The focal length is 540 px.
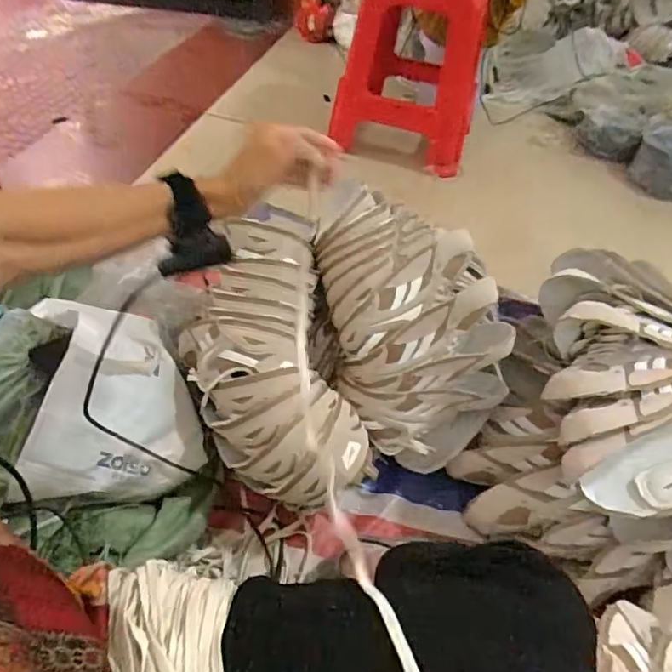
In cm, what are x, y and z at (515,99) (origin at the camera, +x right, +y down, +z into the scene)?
(66.6, -88.3, 200.9)

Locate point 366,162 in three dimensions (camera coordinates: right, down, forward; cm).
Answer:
(8.8, -50.9, 158.2)

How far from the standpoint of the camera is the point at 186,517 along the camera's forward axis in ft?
2.413

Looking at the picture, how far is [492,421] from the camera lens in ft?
2.713

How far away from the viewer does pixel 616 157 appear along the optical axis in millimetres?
1721

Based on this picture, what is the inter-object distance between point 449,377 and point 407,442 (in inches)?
4.44

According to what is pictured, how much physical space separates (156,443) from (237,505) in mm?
155

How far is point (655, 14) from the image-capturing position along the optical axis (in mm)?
2197

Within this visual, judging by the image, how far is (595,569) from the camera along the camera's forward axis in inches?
27.97

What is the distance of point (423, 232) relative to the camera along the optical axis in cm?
84.1

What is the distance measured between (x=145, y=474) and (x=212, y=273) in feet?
0.962

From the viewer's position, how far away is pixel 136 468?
2.263 ft

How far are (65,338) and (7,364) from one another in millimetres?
76

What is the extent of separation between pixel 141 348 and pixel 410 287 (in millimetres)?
377

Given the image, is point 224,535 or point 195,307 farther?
point 195,307

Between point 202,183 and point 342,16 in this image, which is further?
point 342,16

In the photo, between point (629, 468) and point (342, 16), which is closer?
point (629, 468)

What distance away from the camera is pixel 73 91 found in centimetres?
182.8

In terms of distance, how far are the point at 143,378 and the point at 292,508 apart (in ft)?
0.911

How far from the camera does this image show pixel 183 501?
74.7cm

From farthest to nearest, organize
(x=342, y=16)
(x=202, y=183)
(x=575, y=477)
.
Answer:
(x=342, y=16), (x=575, y=477), (x=202, y=183)

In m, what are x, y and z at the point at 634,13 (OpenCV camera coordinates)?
(1.173, -1.271, 2.120)

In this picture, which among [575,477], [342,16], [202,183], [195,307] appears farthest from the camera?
[342,16]
